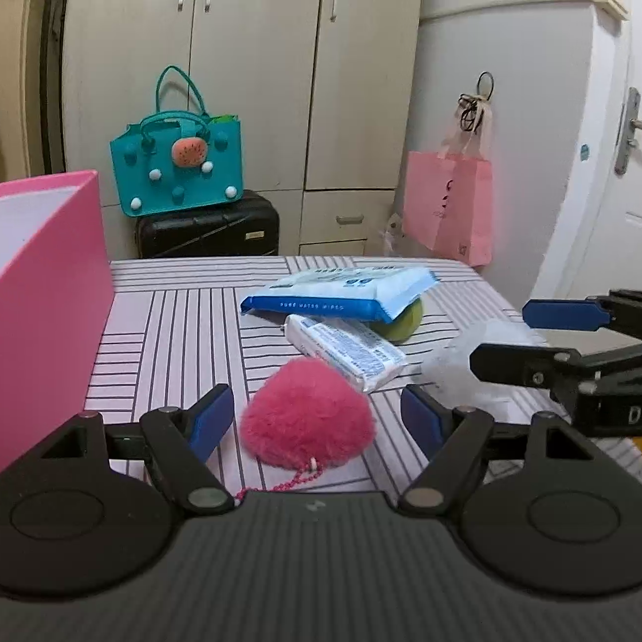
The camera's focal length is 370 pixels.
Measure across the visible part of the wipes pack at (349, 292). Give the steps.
Real size ≈ 11.7 cm
Opposite edges: (259, 290), (419, 295)
Size in pixels = √((419 - 259)² + (295 - 290)²) = 160 px
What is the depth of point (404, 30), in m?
0.91
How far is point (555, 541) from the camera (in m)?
0.04
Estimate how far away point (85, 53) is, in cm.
64.2
